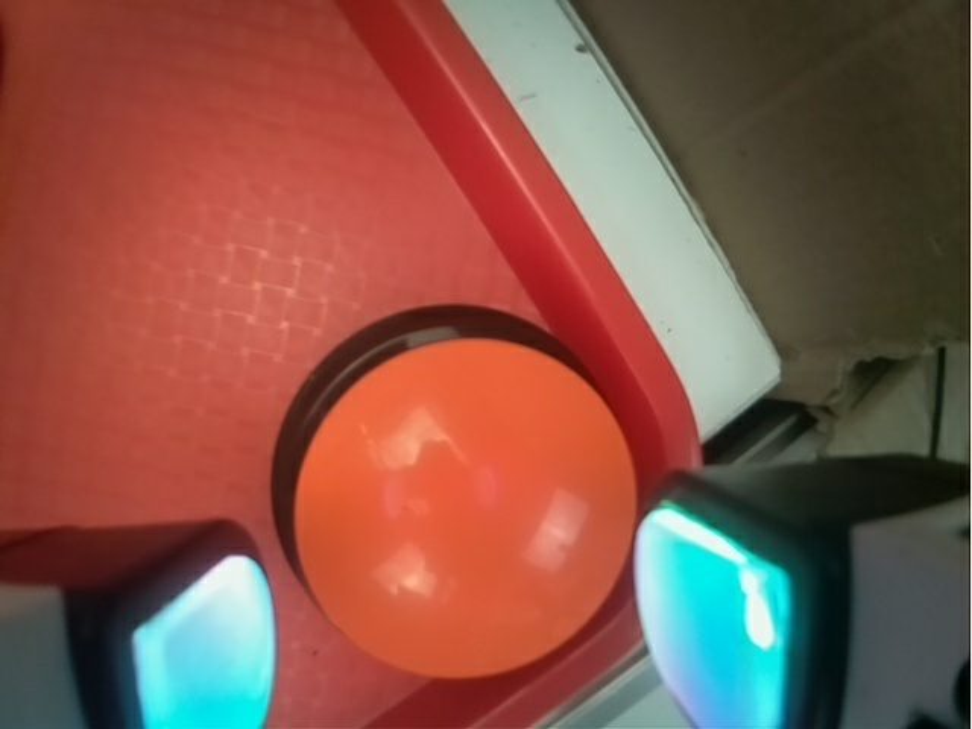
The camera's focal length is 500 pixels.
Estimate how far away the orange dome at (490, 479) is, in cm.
9.9
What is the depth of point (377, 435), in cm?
9.5
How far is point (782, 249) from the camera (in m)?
0.133
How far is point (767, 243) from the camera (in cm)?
13.5
